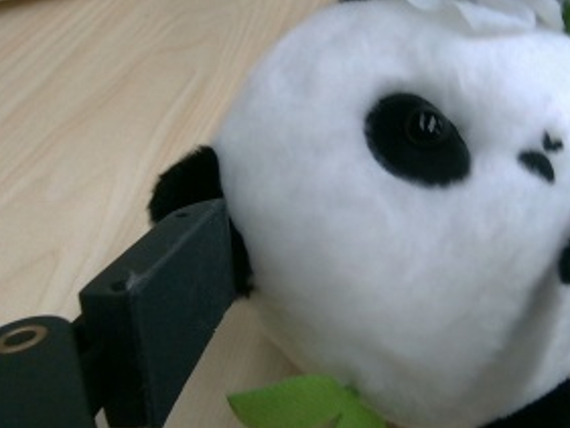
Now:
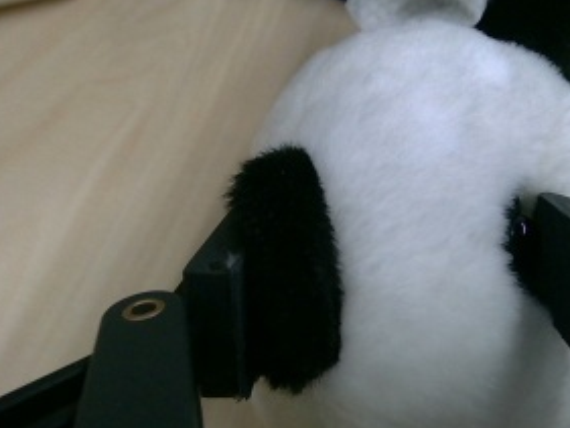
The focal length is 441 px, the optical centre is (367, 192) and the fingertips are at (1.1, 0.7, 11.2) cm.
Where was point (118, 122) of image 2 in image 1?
[180, 86]
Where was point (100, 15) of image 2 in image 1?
out of view
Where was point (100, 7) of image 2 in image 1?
out of view
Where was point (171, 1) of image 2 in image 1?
out of view
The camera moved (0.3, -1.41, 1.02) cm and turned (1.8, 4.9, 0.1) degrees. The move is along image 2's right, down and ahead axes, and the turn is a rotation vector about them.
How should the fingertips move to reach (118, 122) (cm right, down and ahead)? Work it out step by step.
Same point in image 1: (180, 86)
Lens distortion: small
Without the rotation = (180, 86) rotated by (-1.8, -4.9, -0.1) degrees = (135, 97)
Disparity in y = 97 − 122 = -25 px
Pixels from centre = 97 − 192 = -95 px
Depth = (focal length × move down − pixels from centre × move ahead) ÷ disparity = (441 × (-1.41) − (-95) × 1.02) ÷ (-25) = (-621.81 − (-96.9)) ÷ (-25) = -524.91 ÷ (-25) = 21.0 cm
Right of the camera = (x − centre x) × depth ÷ focal length = (118 − 367) × 21.0 ÷ 441 = -11.9 cm
Down from the camera = (y − centre y) × depth ÷ focal length = (122 − 192) × 21.0 ÷ 441 = -3.3 cm
From the fingertips = (right, down, depth) − fingertips = (-11.9, -3.3, 21.0) − (1.1, 0.7, 11.2) = (-13.0, -4.0, 9.8) cm
Between the fingers? no
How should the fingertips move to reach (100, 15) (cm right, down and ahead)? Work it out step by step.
Same point in image 1: out of view, so can't triangulate
Estimated depth ≈ 24.5 cm
Right of the camera ≈ -15.0 cm
Down from the camera ≈ -10.0 cm
From the fingertips = (right, down, depth) − fingertips = (-15.0, -10.0, 24.5) − (1.1, 0.7, 11.2) = (-16.1, -10.7, 13.3) cm
Between the fingers? no
